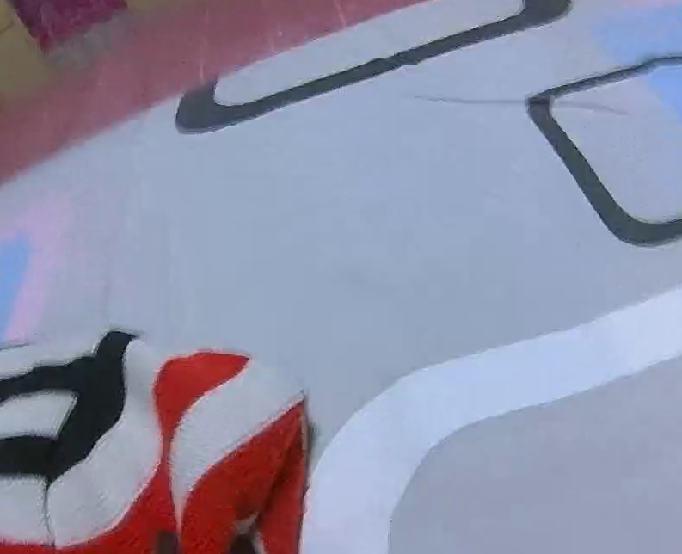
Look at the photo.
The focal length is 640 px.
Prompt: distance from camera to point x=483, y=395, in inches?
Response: 6.9 inches

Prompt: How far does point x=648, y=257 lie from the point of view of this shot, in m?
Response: 0.195 meters

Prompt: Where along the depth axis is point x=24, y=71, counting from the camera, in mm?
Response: 2146 millimeters

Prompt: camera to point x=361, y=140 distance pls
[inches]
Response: 11.8 inches

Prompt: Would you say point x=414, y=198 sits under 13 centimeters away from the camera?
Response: Nope

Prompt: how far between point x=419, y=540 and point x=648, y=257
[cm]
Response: 11.8 centimeters

